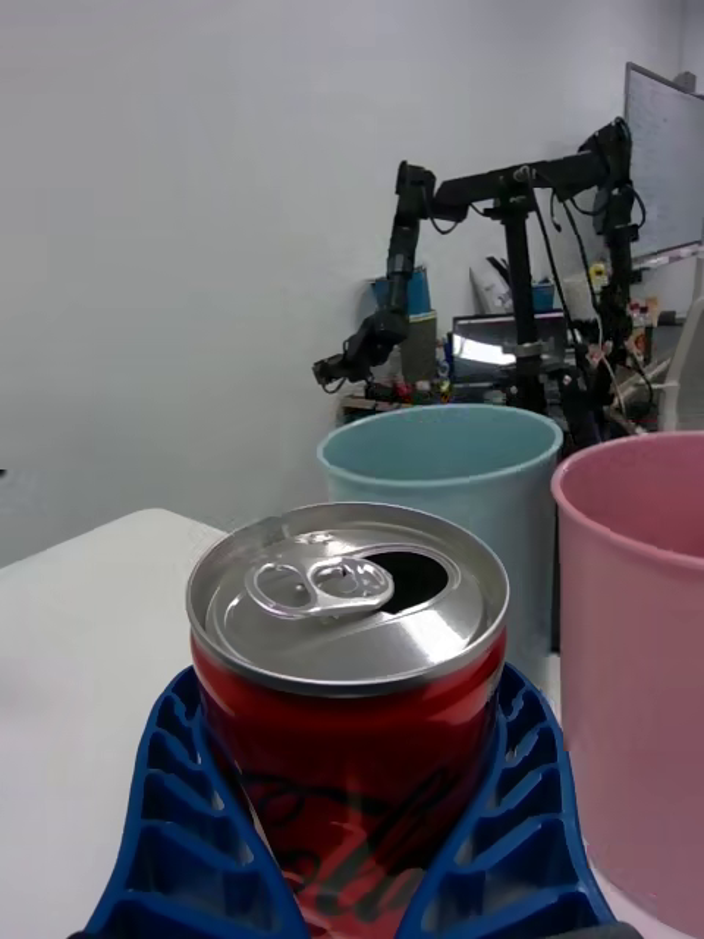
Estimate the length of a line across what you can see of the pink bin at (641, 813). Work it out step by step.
True size ≈ 25.3 cm
Edge pixels: (628, 439), (628, 894)
Size in pixels = 894 − 439 = 455 px
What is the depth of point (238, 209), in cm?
155.8
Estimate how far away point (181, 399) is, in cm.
152.4
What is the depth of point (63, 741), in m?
0.47
